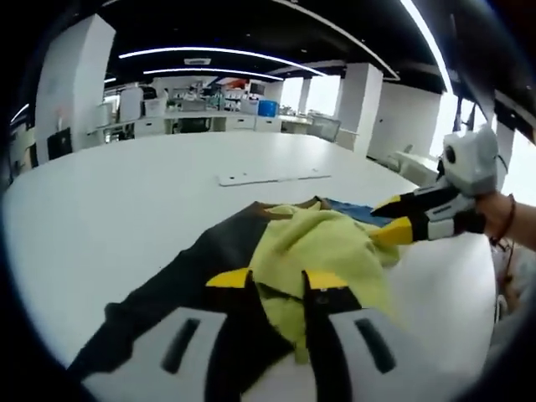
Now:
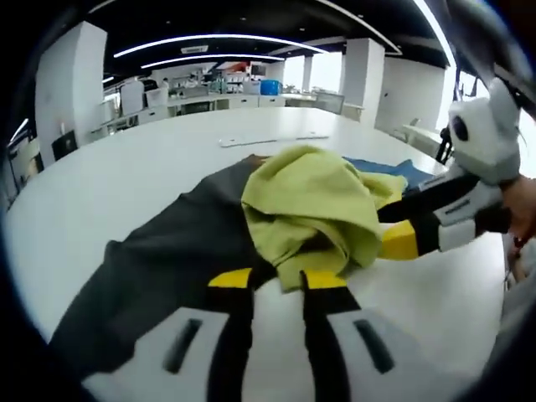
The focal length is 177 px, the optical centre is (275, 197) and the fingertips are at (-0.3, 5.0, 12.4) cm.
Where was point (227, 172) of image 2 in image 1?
[230, 225]
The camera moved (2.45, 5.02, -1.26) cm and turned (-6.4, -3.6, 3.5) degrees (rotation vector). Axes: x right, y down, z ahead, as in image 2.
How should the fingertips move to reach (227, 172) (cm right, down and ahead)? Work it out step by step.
In image 1: (230, 225)
Lens distortion: small
Corrected for the turn = (230, 225) rotated by (6.4, 3.6, -3.5) degrees = (243, 207)
Disparity in y = 207 - 172 = 35 px
Pixels from centre = 207 - 197 = 10 px
Depth = (focal length × move down - pixels from centre × move ahead) / disparity = (177 × 5.02 - 10 × (-1.26)) / 35 = (888.54 - (-12.6)) / 35 = 901.14 / 35 = 25.7 cm
Right of the camera ≈ -7.2 cm
Down from the camera ≈ -3.6 cm
Offset = (right, down, depth) - fingertips = (-7.2, -3.6, 25.7) - (-0.3, 5.0, 12.4) = (-6.9, -8.6, 13.3) cm
Between the fingers? no
